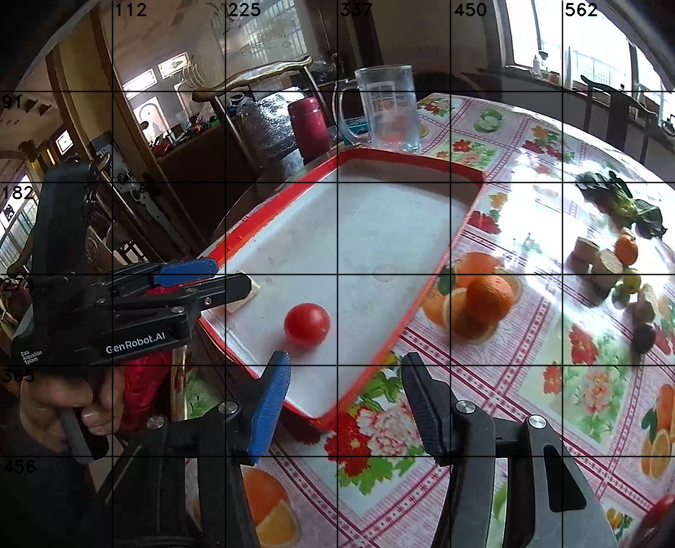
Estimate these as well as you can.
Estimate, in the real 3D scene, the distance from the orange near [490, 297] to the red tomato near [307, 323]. The segment joining the orange near [490, 297] and the red tomato near [307, 323] has a length of 126 mm.
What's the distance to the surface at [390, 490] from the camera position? The photo places the surface at [390, 490] at a depth of 116 mm.
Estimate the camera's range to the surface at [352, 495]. Measured from the camera, the surface at [352, 495] is 118 mm away.
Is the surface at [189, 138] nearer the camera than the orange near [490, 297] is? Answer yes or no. No
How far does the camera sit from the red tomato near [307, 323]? From the lens, the red tomato near [307, 323] is about 176 mm away.
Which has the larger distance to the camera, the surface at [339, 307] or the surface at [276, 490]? As for the surface at [339, 307] and the surface at [276, 490], the farther away is the surface at [339, 307].
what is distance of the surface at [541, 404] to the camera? The estimated depth of the surface at [541, 404] from the camera is 122 mm.
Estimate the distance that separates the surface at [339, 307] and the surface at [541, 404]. Going straight from the surface at [339, 307] to the surface at [541, 404] covers 169 mm.
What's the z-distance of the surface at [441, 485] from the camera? From the look of it, the surface at [441, 485] is 111 mm from the camera.
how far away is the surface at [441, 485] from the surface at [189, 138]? distance from the surface at [189, 138] to the surface at [441, 485] is roughly 1314 mm
